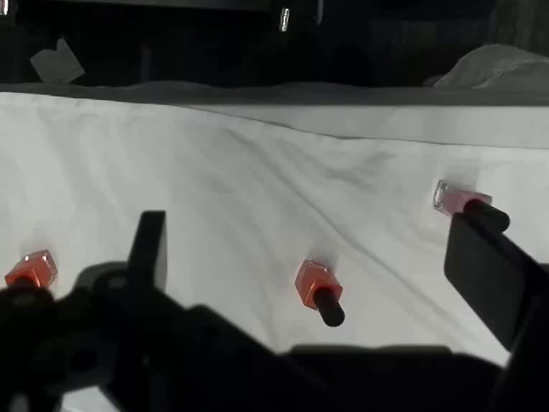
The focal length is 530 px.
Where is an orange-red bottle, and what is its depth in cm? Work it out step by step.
Position in the image: (319, 282)
Edges: (302, 303), (338, 283)
Span in pixels = sqrt((338 - 302)^2 + (303 - 283)^2) = 41 px
Physical span: about 3.6 cm
Depth = focal length * physical span / span in pixels = 530 * 3.6 / 41 = 46.5 cm
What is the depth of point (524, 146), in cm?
46.5
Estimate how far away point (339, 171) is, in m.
0.469
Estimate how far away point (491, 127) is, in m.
0.463
